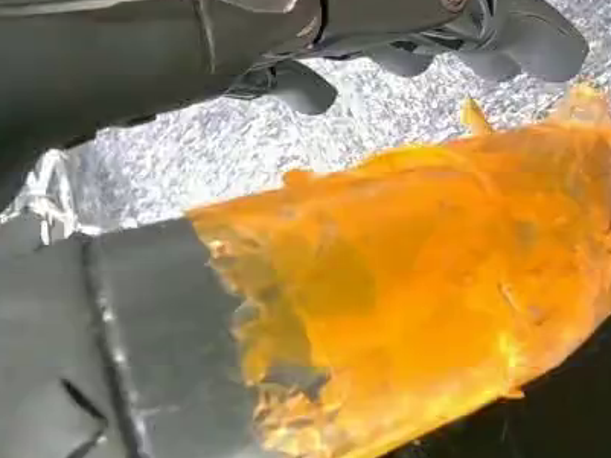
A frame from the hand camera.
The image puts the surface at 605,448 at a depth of 0.13 m.
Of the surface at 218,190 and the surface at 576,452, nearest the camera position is the surface at 576,452.
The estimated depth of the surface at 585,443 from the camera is 0.13 m.
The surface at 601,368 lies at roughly 0.14 m from the camera.
